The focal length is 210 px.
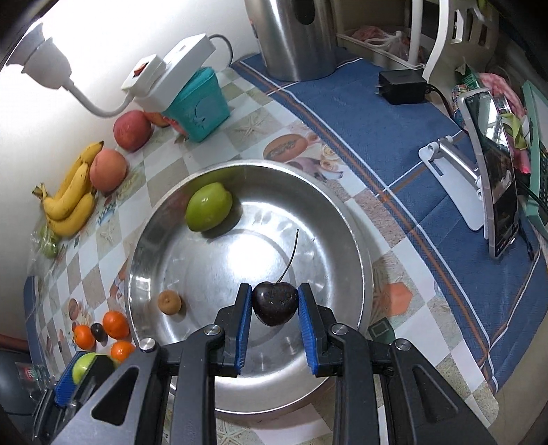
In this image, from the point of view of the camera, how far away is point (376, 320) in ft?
0.490

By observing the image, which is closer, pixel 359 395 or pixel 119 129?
pixel 359 395

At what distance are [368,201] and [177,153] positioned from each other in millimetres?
255

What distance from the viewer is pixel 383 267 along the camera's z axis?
16.4 centimetres

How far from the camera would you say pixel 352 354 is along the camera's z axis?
0.061 m

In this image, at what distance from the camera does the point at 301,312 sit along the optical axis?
0.100 metres

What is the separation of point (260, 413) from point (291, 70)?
0.411 m

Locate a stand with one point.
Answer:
(463, 196)

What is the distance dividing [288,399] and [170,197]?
0.705ft

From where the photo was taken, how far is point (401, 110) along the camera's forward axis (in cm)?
22.4

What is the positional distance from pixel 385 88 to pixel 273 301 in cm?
29.7

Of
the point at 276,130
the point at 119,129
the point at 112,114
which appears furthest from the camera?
the point at 119,129

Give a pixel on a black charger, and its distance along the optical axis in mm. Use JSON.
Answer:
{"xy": [402, 87], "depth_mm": 204}

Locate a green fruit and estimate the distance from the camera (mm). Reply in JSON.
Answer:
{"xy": [208, 205], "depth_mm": 190}

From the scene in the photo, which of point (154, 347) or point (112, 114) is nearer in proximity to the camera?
point (154, 347)

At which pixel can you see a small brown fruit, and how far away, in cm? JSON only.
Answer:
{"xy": [169, 302], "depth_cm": 17.5}

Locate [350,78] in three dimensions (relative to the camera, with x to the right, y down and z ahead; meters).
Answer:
(0.120, -0.231, 0.266)

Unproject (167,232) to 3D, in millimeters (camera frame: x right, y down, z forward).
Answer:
(-115, 9, 212)

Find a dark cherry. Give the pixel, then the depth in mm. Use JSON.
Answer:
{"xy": [274, 303], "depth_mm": 111}

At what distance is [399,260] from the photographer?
0.162 metres

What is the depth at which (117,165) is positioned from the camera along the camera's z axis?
264mm

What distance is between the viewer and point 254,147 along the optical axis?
0.243 meters
